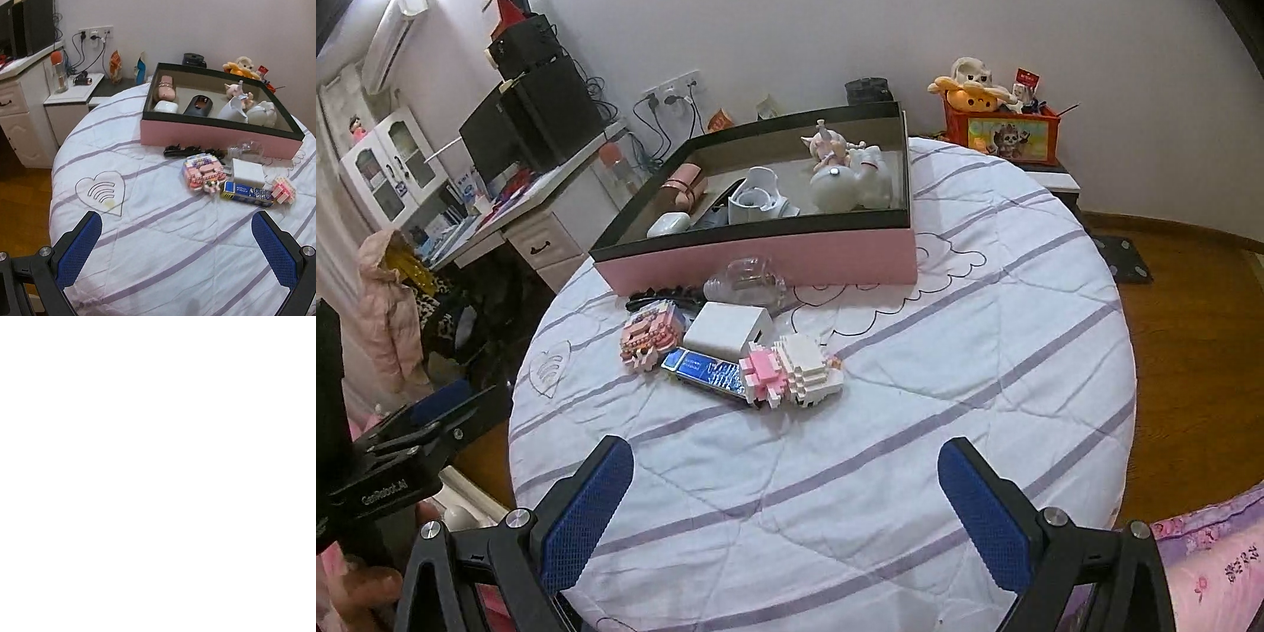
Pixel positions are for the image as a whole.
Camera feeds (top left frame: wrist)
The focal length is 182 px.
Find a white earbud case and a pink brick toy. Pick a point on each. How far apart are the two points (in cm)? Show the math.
White earbud case: at (166, 107), depth ≈ 31.5 cm
Pink brick toy: at (203, 172), depth ≈ 22.2 cm
Difference in the image plane ≈ 12.2 cm
Depth difference = 31.5 - 22.2 = 9.3 cm
Straight-line distance = √(difference in the image plane² + depth difference²) = √(12.2² + 9.3²) = 15.3 cm
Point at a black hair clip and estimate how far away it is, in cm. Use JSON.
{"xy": [179, 150], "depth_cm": 26.3}
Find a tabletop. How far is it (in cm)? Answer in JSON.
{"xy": [165, 232], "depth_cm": 18.5}
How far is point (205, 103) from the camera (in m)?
0.36
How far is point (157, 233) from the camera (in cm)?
18.3
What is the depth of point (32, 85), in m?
0.68
